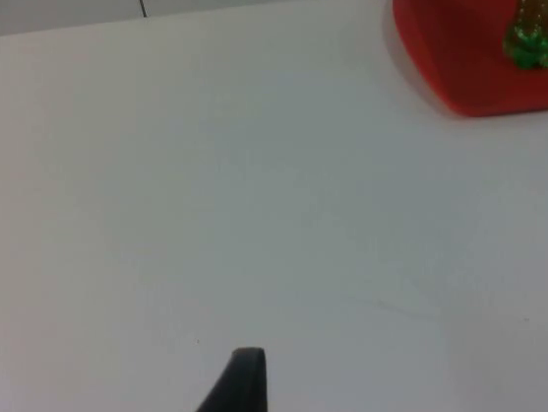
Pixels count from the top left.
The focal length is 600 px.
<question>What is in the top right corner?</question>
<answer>a red tray holding something green</answer>
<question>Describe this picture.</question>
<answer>A mostly empty white tabletop with part of a red tray holding a shiny green item at the upper right and a dark gripper tip at the bottom.</answer>
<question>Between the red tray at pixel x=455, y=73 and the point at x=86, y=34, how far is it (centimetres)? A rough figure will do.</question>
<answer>43 cm.</answer>
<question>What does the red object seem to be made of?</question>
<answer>Plastic</answer>
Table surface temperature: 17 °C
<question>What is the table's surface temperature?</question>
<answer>17 °C</answer>
